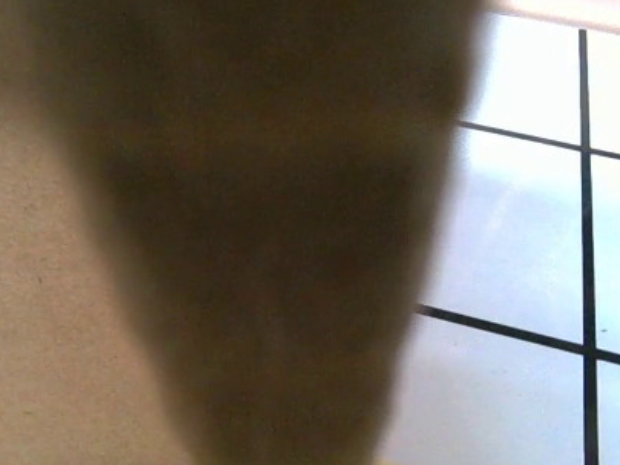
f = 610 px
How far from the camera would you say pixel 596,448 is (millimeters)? 168 mm.
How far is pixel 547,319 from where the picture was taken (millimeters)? 196 mm.
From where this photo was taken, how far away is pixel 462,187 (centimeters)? 23.5 cm.
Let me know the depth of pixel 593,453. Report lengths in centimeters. 16.7 cm.
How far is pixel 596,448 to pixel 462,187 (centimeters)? 10.5 cm.
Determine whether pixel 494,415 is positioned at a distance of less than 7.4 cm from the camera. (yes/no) No.
